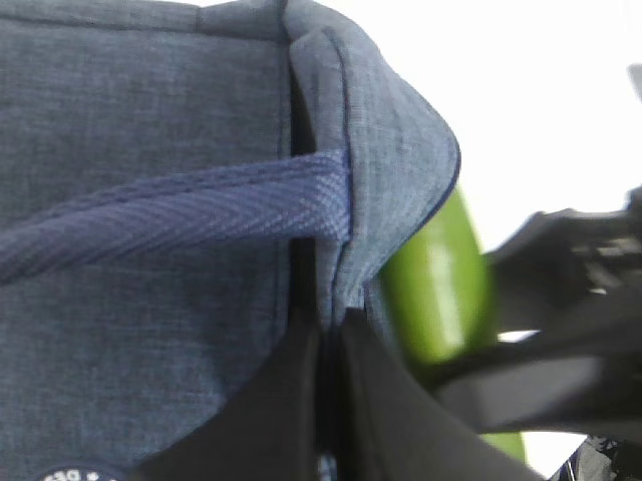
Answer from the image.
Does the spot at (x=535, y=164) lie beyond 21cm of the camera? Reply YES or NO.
YES
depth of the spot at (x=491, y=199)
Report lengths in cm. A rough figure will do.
The camera is 45cm from the spot at (x=491, y=199).
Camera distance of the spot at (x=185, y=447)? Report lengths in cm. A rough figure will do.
It's roughly 6cm from the lens.
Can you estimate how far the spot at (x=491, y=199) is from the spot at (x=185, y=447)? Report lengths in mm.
Roughly 431mm in a straight line.
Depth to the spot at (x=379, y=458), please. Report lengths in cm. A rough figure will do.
Its depth is about 6cm.
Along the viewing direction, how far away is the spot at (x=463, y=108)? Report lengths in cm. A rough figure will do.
44cm from the camera.
